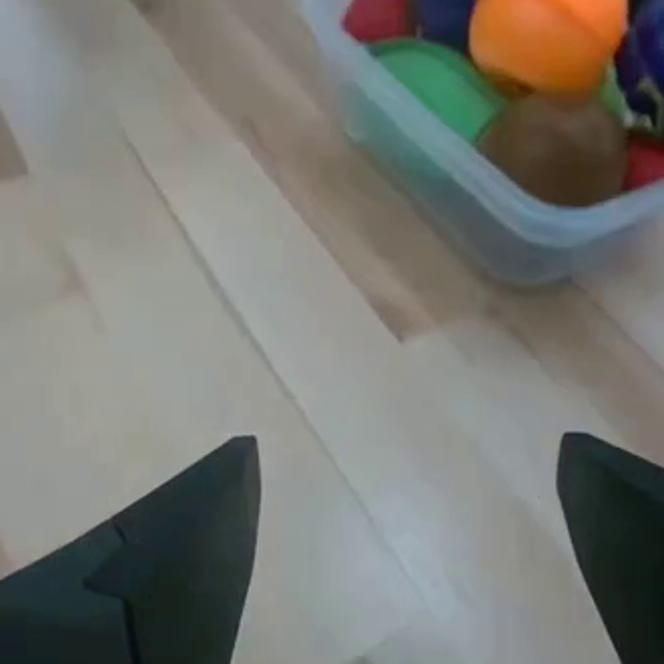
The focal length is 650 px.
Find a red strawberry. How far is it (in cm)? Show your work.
Location: (394, 19)
Endpoints: (348, 13), (412, 13)
Size in pixels = 412 − 348 = 64 px
Real size ≈ 2.8 cm
Distance = focal length × real size ÷ size in pixels = 650 × 2.8 ÷ 64 = 28.4 cm
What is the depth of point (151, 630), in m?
0.062
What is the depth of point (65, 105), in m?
0.301
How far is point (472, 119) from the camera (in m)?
0.239
